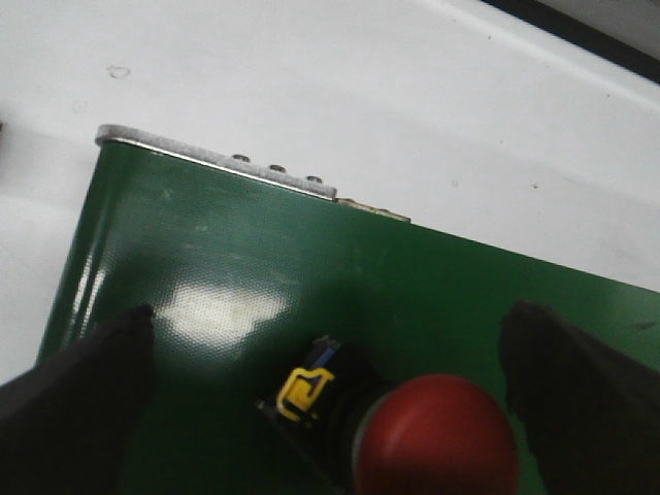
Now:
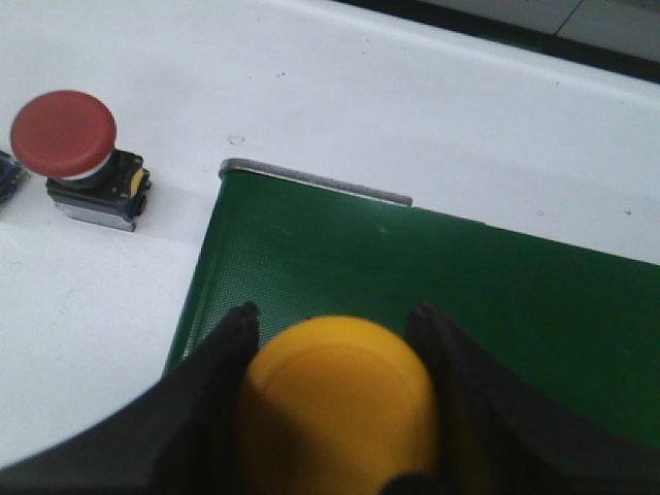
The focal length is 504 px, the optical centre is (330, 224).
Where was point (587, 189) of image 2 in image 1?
[502, 159]
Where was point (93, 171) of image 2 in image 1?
out of view
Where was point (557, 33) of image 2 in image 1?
out of view
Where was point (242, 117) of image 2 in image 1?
[127, 41]
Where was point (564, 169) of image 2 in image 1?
[484, 136]
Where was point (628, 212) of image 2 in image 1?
[535, 186]
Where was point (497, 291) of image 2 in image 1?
[418, 296]
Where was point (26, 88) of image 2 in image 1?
out of view
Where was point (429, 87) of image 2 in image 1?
[356, 26]
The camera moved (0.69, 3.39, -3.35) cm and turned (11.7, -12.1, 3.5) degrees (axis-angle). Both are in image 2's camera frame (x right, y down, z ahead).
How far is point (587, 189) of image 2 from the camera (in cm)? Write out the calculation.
Match in image 1: (502, 159)
Lens distortion: small
With the camera's turn undone = (502, 159) rotated by (-11.7, 12.1, -3.5) degrees = (629, 247)
Parallax in y = 247 - 189 = 58 px
Pixels from centre = 247 - 224 = 23 px
Depth = (focal length * move down - pixels from centre * move ahead) / parallax = (504 * 3.39 - 23 * (-3.35)) / 58 = (1708.56 - (-77.05)) / 58 = 1785.61 / 58 = 30.8 cm
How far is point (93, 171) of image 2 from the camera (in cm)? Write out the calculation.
Match in image 1: out of view, so can't triangulate
Estimated depth ≈ 20.4 cm
